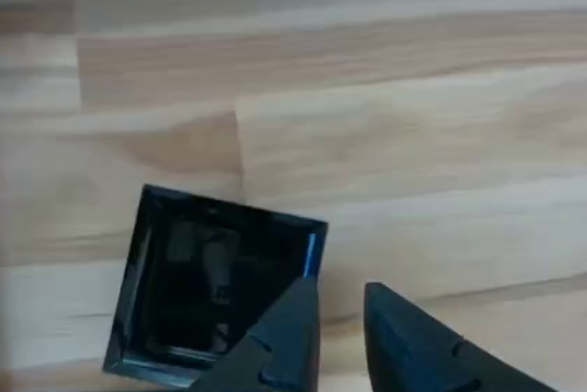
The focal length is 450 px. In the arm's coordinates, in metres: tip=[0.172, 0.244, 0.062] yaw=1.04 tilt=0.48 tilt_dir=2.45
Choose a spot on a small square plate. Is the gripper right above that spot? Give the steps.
Small square plate: pixel (210, 287)
Where the gripper would land: (320, 293)
Gap right in the image ≈ -0.040 m
Gap up in the image ≈ 0.002 m
Image right, in the arm's axes = (cos(yaw), sin(yaw)) = (cos(1.04), sin(1.04)) = (0.506, 0.862)
Image up, in the arm's axes = (-sin(yaw), cos(yaw)) = (-0.862, 0.506)
Move = gap right × image right + gap up × image up = -0.040 × (0.506, 0.862) + 0.002 × (-0.862, 0.506) = (-0.022, -0.033) m
New position = tip + move = (0.172, 0.244) + (-0.022, -0.033) = (0.150, 0.211) m
Length of the move = √((-0.022)² + (-0.033)²) = 0.040 m
Lined up (within 0.02 m)? 0.040 ≥ 0.02, so no
